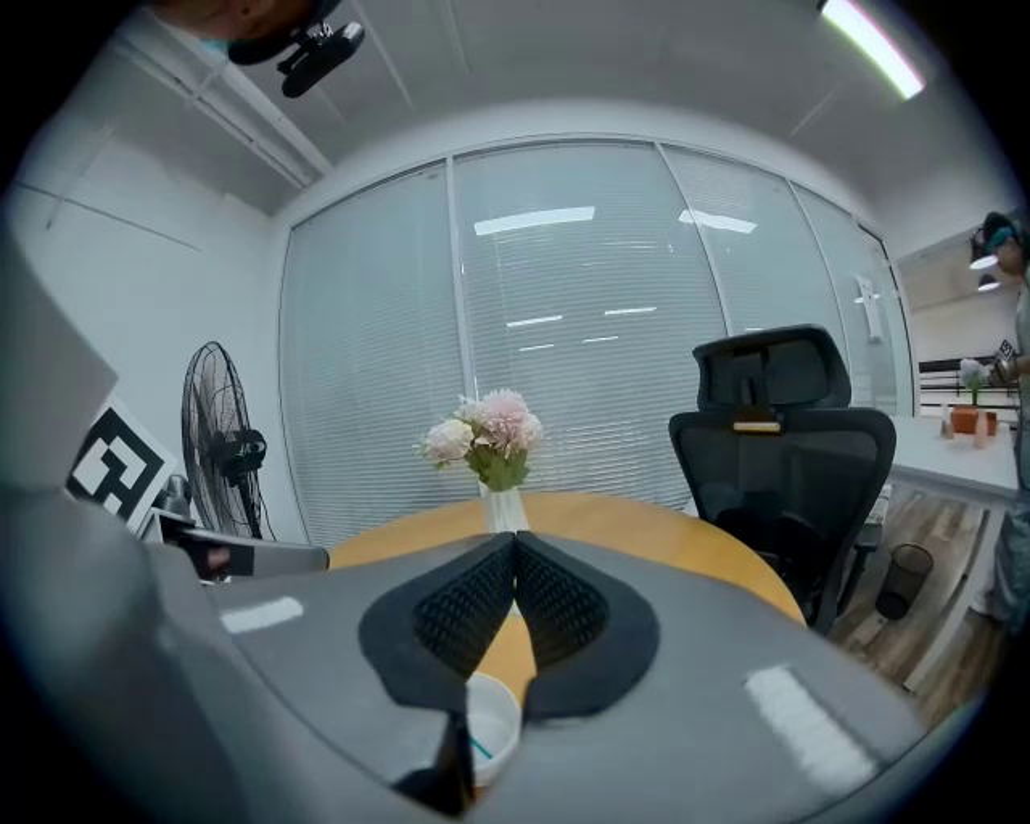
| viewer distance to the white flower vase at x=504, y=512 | 32cm |
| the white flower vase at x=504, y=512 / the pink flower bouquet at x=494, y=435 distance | 12cm |
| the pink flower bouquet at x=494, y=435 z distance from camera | 28cm |
